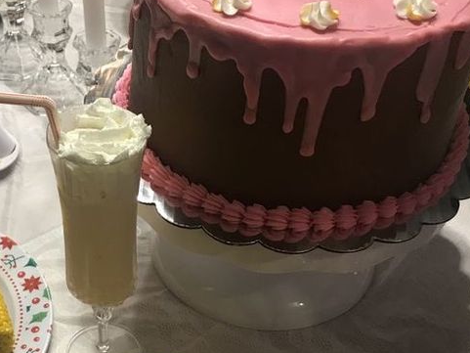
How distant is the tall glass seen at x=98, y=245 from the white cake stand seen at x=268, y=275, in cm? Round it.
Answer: 20cm
